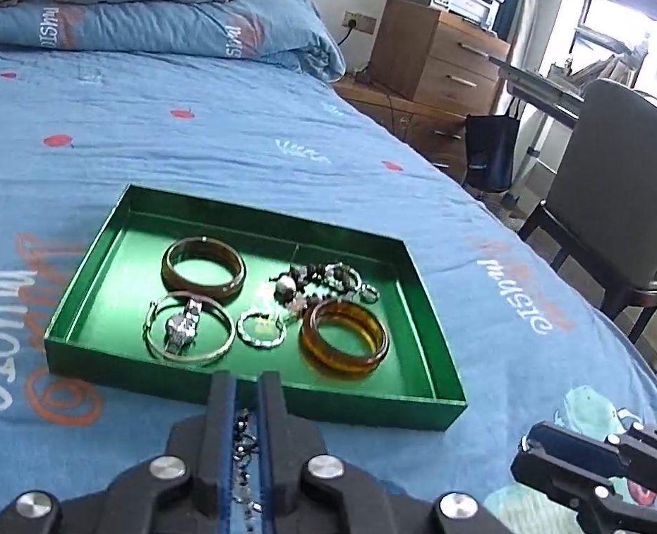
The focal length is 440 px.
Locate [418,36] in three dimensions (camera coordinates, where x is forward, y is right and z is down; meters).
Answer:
(1.657, 0.427, -0.977)

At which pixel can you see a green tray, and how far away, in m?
(84,307), 0.290 m

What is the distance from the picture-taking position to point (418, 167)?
33.20 inches

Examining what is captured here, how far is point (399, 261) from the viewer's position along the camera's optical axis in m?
0.471

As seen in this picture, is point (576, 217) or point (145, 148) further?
point (576, 217)

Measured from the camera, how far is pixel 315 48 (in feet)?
4.249

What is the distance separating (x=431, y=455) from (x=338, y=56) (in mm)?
1363

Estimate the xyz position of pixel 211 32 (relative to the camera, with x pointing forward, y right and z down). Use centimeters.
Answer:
(110.2, -31.6, -68.8)

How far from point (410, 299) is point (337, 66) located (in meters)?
1.197

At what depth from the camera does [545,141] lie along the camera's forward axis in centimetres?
185.2

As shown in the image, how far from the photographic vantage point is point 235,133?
2.240ft

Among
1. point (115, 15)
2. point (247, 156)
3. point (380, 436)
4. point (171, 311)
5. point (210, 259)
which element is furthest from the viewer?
point (115, 15)

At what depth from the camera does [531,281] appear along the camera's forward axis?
58.9 centimetres

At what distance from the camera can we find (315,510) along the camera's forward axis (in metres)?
0.068

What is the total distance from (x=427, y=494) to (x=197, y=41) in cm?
123.2

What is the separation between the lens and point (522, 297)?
0.533 m

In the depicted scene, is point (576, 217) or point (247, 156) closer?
point (247, 156)

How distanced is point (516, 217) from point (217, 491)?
7.197 feet
